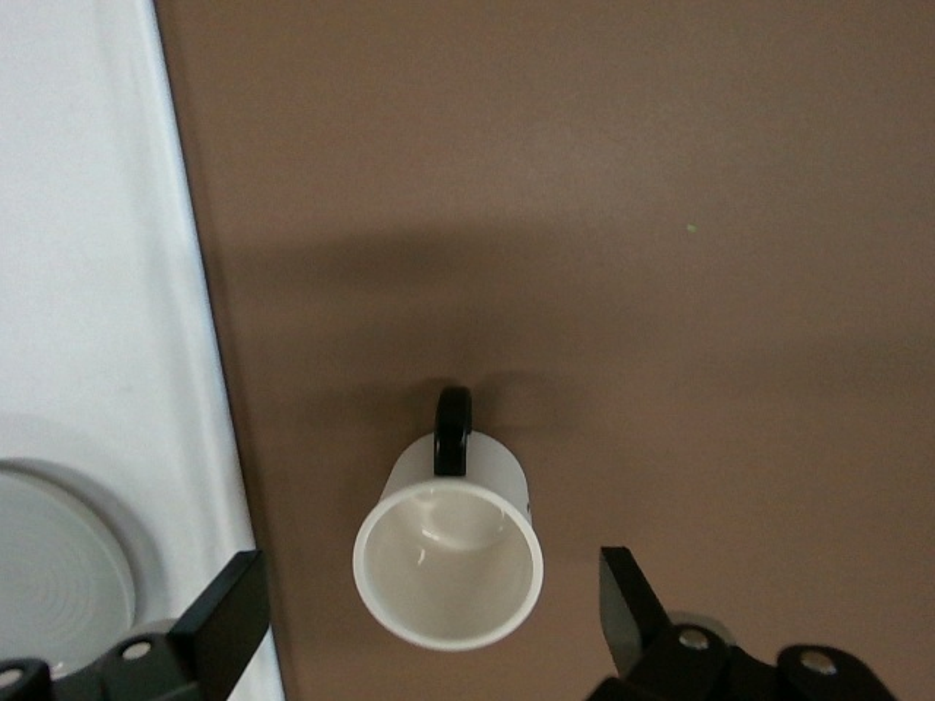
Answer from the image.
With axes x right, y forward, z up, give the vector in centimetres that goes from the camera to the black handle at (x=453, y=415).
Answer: (-0.9, 29.9, -3.3)
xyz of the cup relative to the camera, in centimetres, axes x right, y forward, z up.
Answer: (-1.6, 36.3, -12.6)
